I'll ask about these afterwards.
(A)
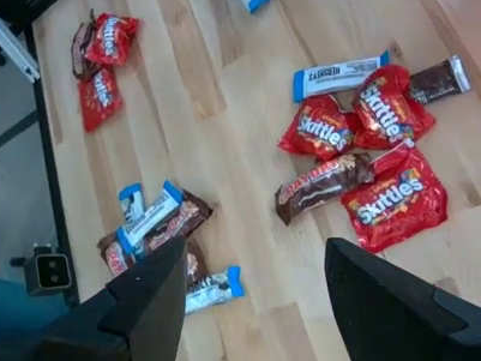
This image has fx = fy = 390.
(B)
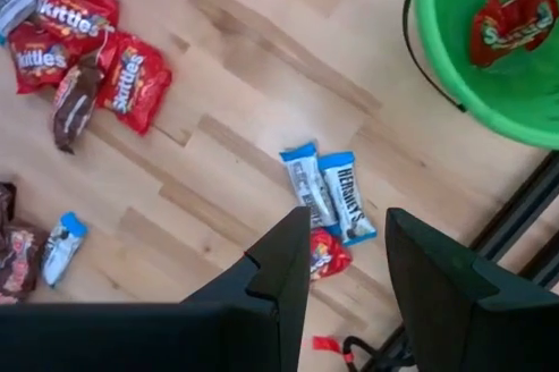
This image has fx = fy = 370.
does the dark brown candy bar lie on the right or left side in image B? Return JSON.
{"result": "left"}
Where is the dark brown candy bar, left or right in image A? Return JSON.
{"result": "right"}
